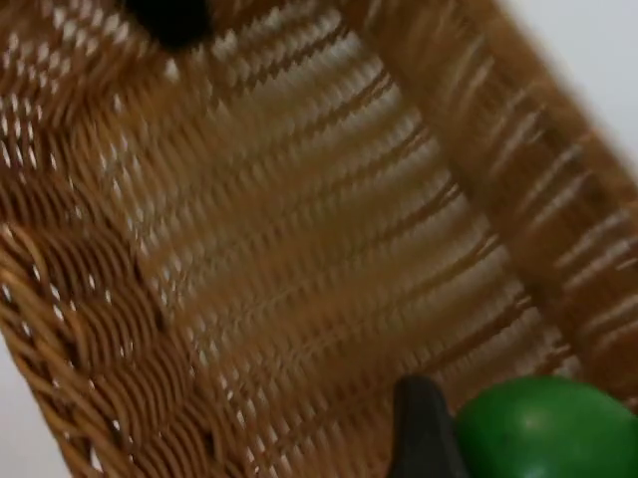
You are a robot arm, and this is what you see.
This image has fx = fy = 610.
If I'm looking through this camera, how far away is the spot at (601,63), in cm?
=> Estimated at 38.2 centimetres.
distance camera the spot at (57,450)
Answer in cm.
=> Looks like 29.9 centimetres.
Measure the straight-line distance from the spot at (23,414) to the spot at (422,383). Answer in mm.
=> Around 256 millimetres.
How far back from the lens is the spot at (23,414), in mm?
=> About 303 millimetres.
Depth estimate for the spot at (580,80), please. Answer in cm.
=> That's 37.8 centimetres.
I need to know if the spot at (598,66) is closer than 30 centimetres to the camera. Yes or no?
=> No.
